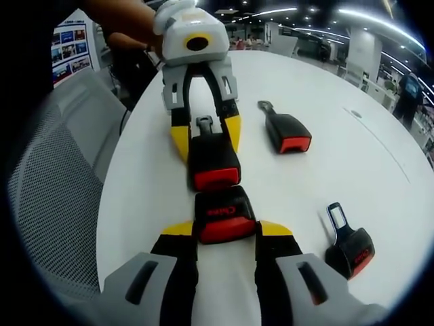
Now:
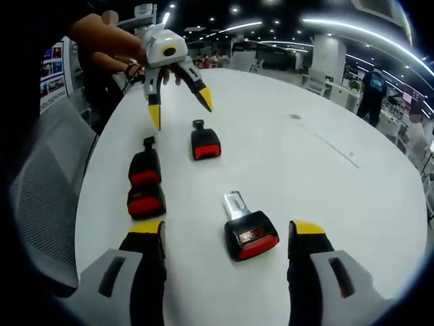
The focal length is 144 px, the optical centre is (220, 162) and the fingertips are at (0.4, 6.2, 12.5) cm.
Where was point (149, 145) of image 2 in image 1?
[206, 126]
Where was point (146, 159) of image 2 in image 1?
[211, 150]
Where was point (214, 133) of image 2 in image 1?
[299, 122]
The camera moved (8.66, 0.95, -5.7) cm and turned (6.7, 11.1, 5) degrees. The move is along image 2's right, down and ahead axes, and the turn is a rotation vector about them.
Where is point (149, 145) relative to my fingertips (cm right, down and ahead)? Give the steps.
In image 1: (206, 126)
Lens distortion: too large to triangulate
Depth by eye ≈ 28.8 cm
Right of the camera ≈ -15.7 cm
Down from the camera ≈ -3.8 cm
From the fingertips = (right, down, depth) - fingertips = (-15.7, -3.8, 28.8) - (0.4, 6.2, 12.5) = (-16.1, -10.0, 16.3) cm
Would the fingertips close on that exact spot? no
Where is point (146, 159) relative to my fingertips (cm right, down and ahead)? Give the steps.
In image 1: (211, 150)
Lens distortion: too large to triangulate
Depth by eye ≈ 21.8 cm
Right of the camera ≈ -12.4 cm
Down from the camera ≈ -0.4 cm
From the fingertips = (right, down, depth) - fingertips = (-12.4, -0.4, 21.8) - (0.4, 6.2, 12.5) = (-12.8, -6.6, 9.3) cm
Would the fingertips close on that exact spot? no
